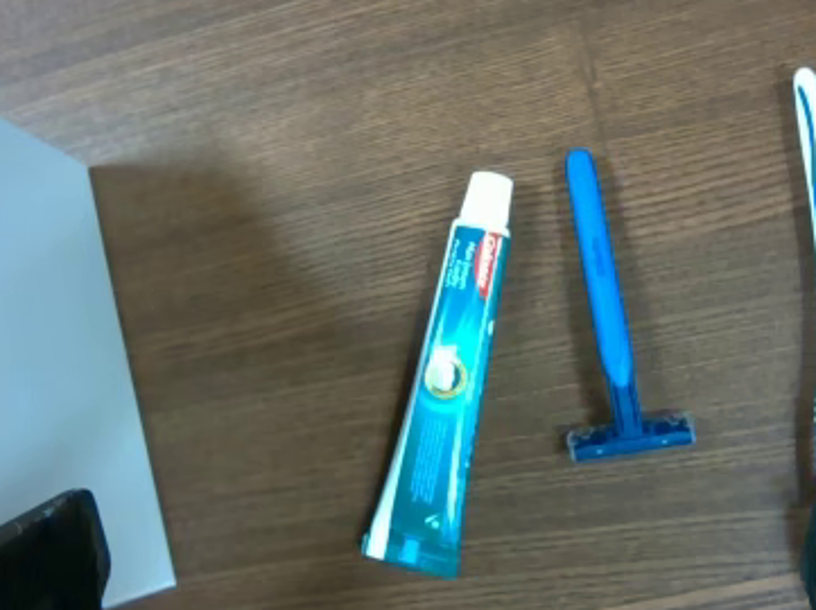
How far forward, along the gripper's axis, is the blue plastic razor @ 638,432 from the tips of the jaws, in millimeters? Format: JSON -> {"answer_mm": 130}
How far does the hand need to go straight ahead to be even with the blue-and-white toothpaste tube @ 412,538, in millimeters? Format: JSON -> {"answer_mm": 121}
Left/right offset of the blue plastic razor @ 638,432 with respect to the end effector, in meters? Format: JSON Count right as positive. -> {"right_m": 0.055}
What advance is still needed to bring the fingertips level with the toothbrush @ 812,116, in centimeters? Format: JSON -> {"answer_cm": 19.3}
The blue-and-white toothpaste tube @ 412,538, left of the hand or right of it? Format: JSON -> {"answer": "left"}
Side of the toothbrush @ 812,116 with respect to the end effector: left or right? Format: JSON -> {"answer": "right"}
